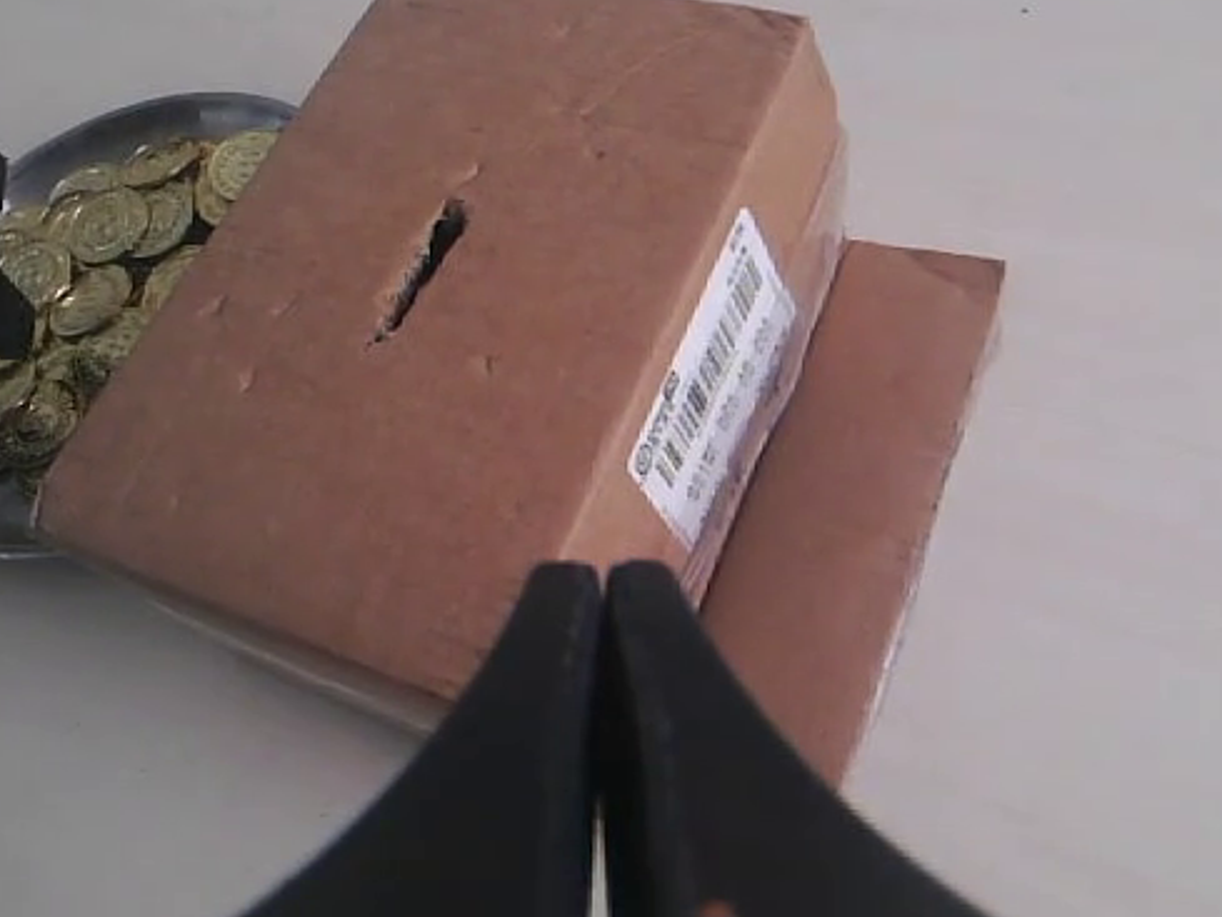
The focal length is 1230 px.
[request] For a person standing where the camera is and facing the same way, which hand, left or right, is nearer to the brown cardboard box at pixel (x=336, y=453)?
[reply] Left
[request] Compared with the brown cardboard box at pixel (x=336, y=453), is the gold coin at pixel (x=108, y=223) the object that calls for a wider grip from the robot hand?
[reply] No
